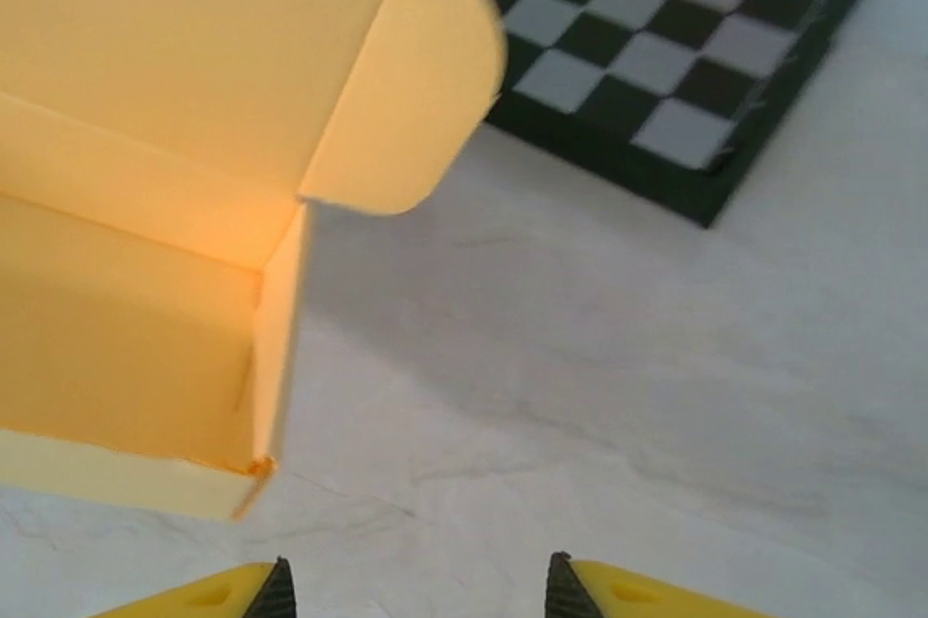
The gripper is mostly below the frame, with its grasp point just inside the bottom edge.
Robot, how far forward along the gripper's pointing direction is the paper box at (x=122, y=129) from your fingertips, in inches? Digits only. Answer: 5.3
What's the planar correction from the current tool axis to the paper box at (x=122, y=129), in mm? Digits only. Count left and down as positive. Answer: 90, -49
